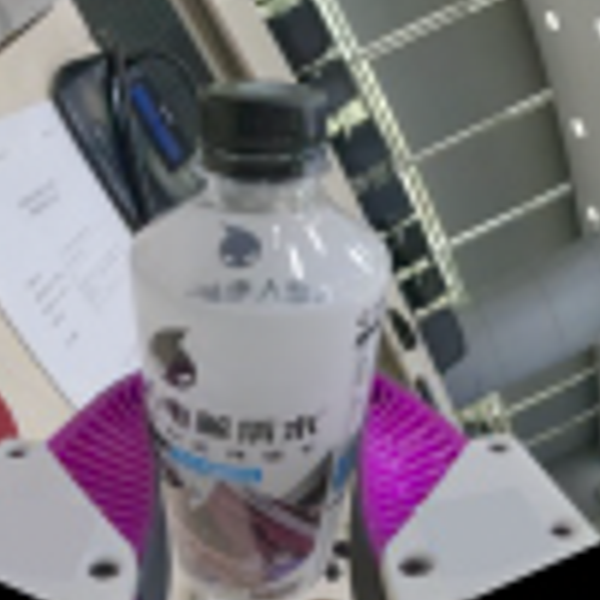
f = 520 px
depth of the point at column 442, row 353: 375.5 cm
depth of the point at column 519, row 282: 457.6 cm
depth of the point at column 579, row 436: 822.9 cm
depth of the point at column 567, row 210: 601.6 cm
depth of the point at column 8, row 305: 32.4 cm
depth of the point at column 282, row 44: 420.9 cm
